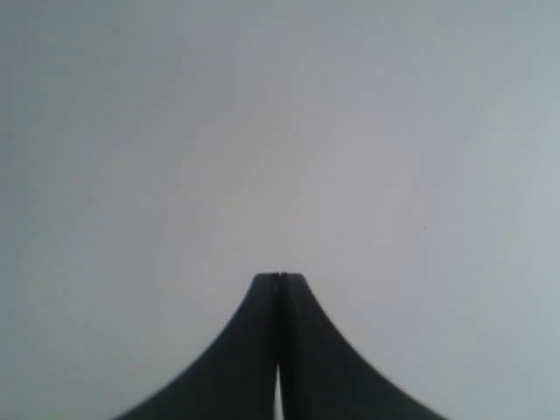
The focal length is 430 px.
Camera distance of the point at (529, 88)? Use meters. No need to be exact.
0.39 m or so.
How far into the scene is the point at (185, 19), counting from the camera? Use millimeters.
It's roughly 393 mm from the lens.
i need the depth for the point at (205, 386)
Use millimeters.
66 mm from the camera.
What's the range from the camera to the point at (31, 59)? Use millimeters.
Roughly 396 mm from the viewpoint.
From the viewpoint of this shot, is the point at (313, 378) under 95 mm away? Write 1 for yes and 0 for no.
1
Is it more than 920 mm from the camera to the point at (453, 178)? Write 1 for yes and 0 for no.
0
